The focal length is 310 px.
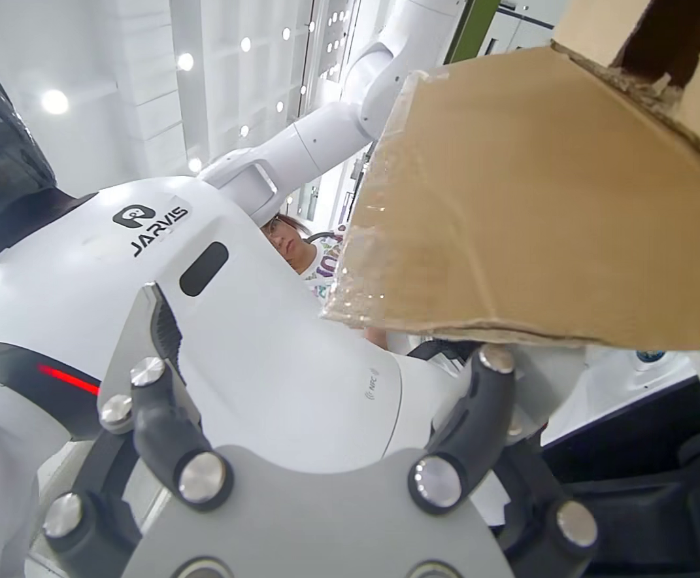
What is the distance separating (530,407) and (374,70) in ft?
1.466

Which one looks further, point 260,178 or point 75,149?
point 75,149

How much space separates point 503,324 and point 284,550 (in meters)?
0.068

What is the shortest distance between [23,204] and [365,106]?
424 millimetres

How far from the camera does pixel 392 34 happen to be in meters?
0.367

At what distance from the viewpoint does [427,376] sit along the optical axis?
41.1 cm

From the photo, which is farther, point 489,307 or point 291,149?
point 291,149

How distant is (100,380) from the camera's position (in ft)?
0.757

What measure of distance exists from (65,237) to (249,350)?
0.190m

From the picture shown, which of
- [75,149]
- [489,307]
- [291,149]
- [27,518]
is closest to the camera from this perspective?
[489,307]

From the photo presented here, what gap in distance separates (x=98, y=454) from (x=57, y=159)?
14.359 feet

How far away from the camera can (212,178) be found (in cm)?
44.2

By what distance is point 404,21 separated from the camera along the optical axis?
0.350 metres

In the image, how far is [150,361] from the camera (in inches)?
3.11

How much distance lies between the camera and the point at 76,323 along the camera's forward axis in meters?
0.223

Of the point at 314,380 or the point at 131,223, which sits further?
the point at 314,380

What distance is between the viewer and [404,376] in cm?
39.8

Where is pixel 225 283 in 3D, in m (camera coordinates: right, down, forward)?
(-0.123, -0.005, 0.296)

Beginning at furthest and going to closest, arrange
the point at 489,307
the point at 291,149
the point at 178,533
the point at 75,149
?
the point at 75,149 → the point at 291,149 → the point at 489,307 → the point at 178,533

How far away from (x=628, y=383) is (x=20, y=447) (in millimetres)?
777

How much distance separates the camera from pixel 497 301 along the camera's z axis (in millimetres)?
85

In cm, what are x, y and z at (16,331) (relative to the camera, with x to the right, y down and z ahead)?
(-25.7, 3.5, 21.4)

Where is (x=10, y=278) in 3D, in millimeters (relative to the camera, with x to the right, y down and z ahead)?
(-295, -7, 237)
